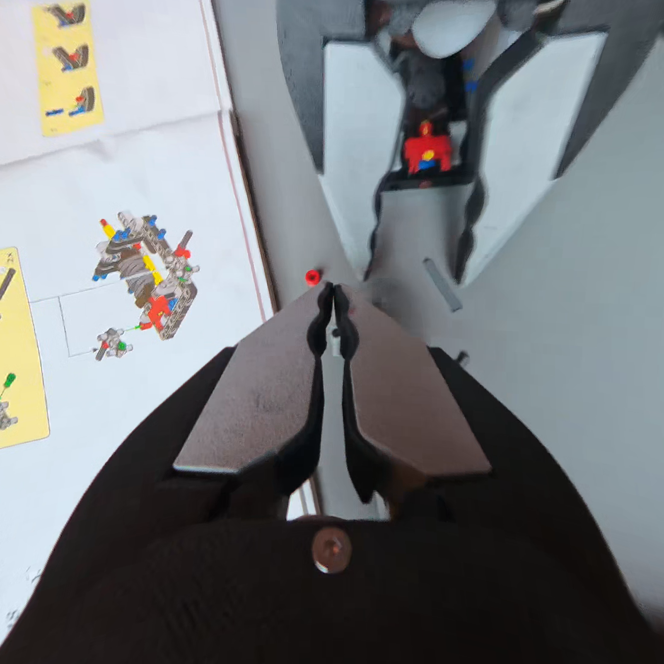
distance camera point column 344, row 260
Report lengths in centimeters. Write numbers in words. eighteen centimetres
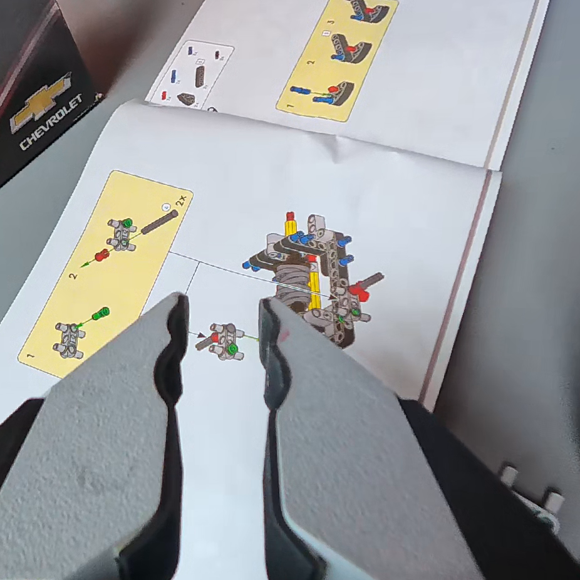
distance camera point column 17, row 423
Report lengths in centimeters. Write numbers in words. eight centimetres
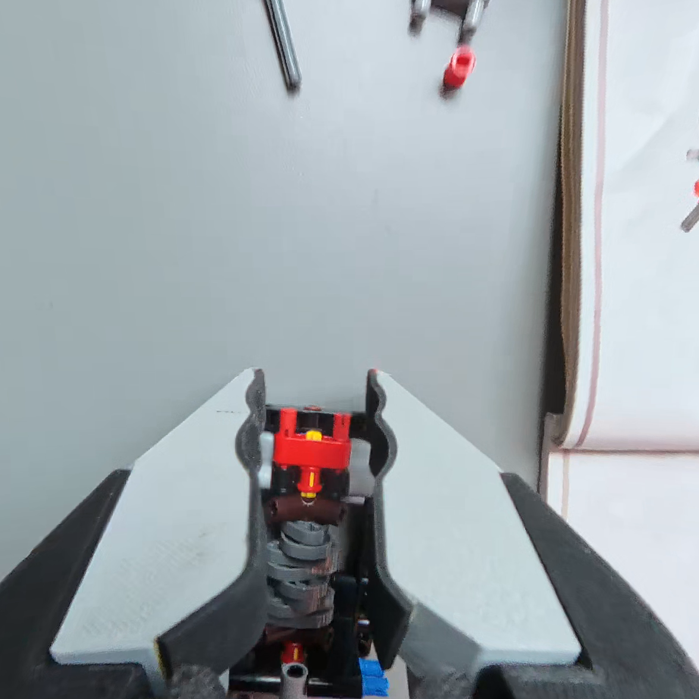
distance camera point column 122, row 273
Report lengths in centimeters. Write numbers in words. sixteen centimetres
